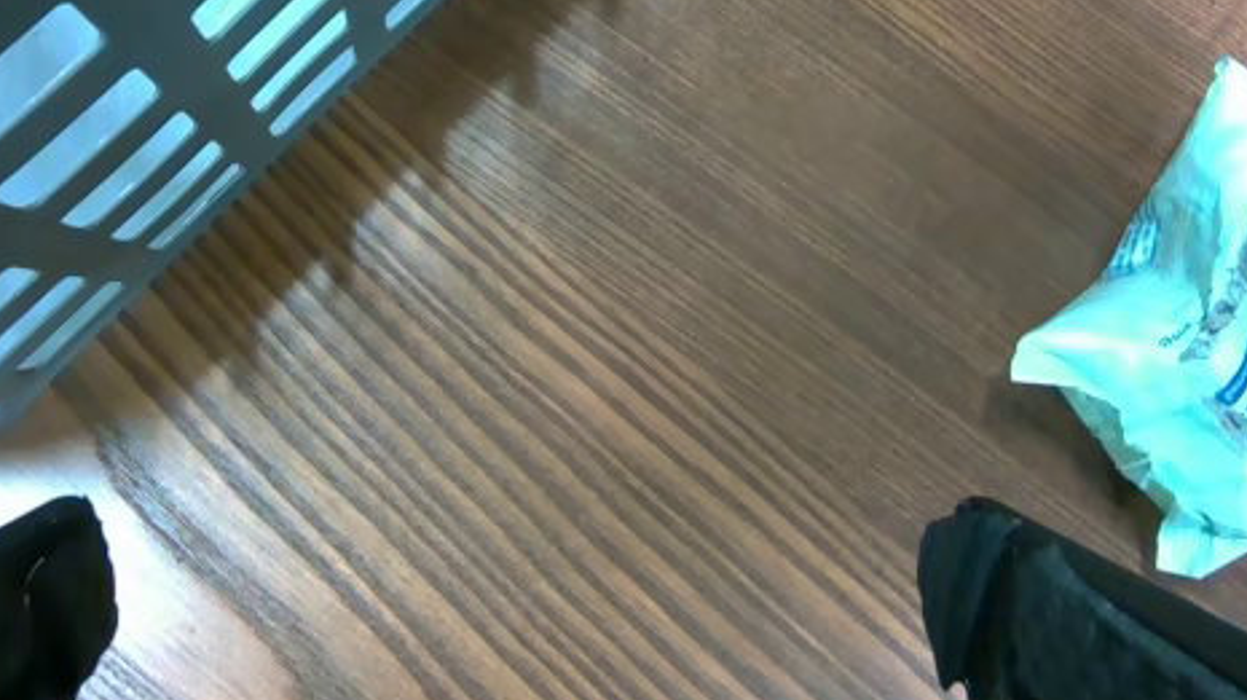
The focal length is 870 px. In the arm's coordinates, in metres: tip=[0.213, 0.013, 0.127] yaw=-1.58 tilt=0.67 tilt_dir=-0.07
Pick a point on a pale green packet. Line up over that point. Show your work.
Pale green packet: pixel (1240, 328)
Where the gripper would land: (499, 475)
Gap right in the image ≈ 0.185 m
Gap up in the image ≈ 0.038 m
Image right, in the arm's axes = (cos(yaw), sin(yaw)) = (cos(-1.58), sin(-1.58)) = (-0.009, -1.000)
Image up, in the arm's axes = (-sin(yaw), cos(yaw)) = (1.000, -0.009)
Move = gap right × image right + gap up × image up = 0.185 × (-0.009, -1.000) + 0.038 × (1.000, -0.009) = (0.036, -0.185) m
Target = tip + move = (0.213, 0.013) + (0.036, -0.185) = (0.249, -0.172) m
Distance to move = √(0.036² + (-0.185)²) = 0.188 m
Lined up before moving (within 0.02 m)? 0.188 ≥ 0.02, so no
